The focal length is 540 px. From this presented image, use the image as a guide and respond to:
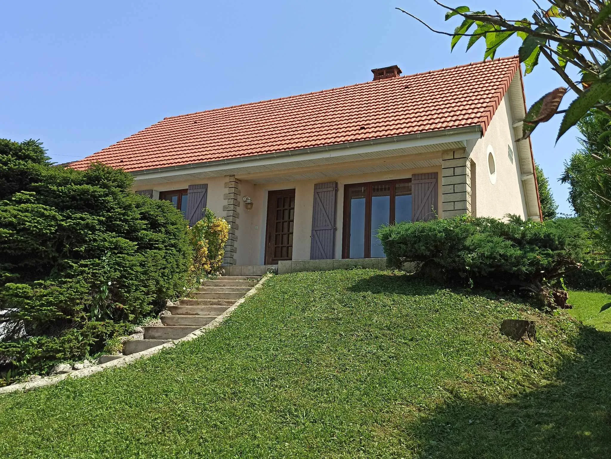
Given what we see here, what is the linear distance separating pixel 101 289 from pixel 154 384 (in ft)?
9.48

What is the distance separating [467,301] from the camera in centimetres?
894

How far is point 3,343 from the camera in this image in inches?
323

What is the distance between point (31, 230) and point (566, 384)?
810cm

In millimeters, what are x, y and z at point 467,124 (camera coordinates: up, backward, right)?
(2212, -11359, 3419)

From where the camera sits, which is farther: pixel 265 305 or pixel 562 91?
pixel 265 305

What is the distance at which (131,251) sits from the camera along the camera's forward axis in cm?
974

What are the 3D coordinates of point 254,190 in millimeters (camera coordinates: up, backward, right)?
(1123, -15445, -1470)

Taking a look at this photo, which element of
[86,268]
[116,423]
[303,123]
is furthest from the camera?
[303,123]

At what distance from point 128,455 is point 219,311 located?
5279 mm

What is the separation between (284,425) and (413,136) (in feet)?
25.8

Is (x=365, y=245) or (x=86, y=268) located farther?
(x=365, y=245)

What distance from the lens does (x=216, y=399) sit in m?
6.36

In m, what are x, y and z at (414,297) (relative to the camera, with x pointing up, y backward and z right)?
(-1.16, -9.20, 1.87)

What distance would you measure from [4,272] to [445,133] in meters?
8.75

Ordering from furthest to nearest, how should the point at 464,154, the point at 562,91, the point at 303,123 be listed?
1. the point at 303,123
2. the point at 464,154
3. the point at 562,91

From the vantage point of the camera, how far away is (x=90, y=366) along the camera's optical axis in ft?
27.2

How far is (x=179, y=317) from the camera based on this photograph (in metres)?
10.4

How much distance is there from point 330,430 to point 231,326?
397 centimetres

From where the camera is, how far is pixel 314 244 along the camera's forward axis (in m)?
14.2

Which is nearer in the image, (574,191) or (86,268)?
(86,268)

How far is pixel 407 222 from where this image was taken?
11.3 metres

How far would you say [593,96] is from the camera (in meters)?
1.50
